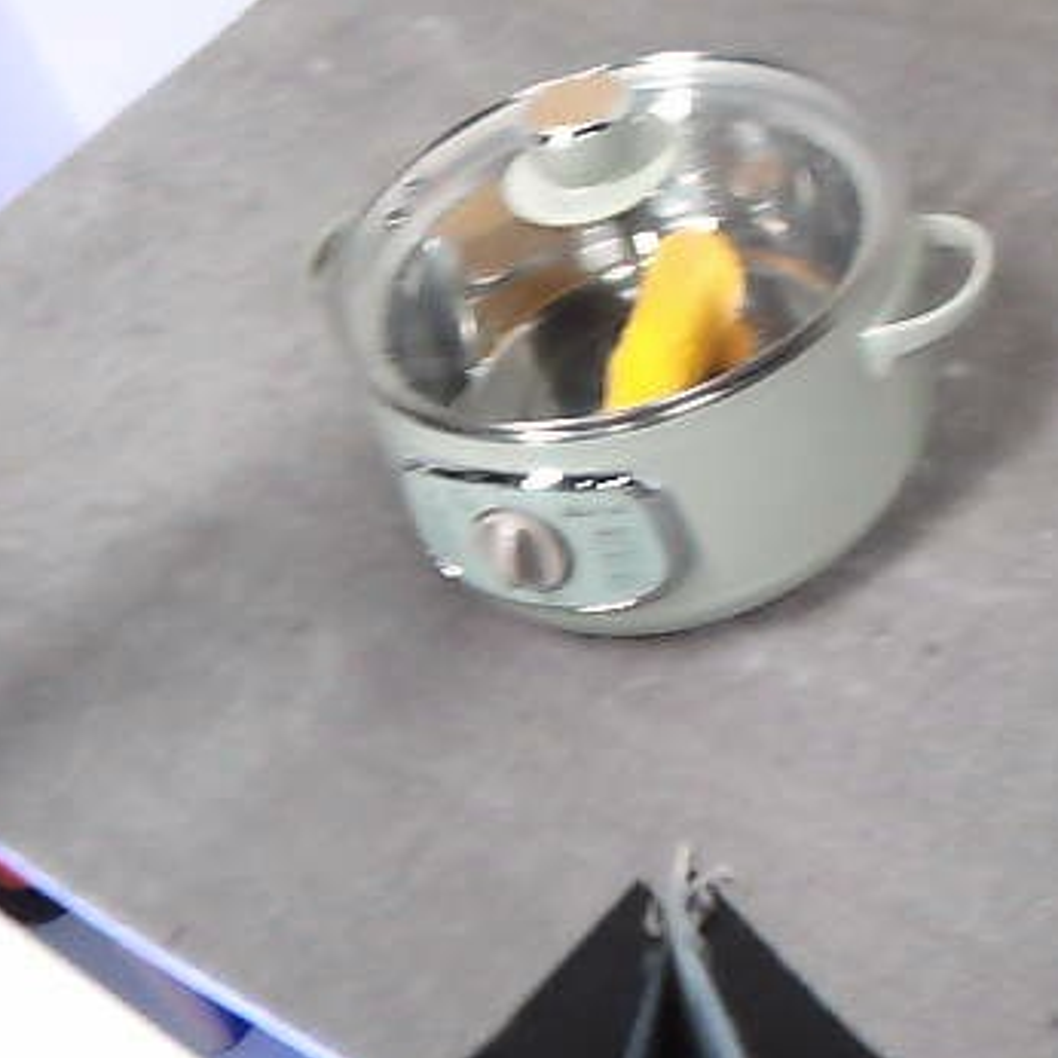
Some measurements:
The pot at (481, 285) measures 9.5 in across.
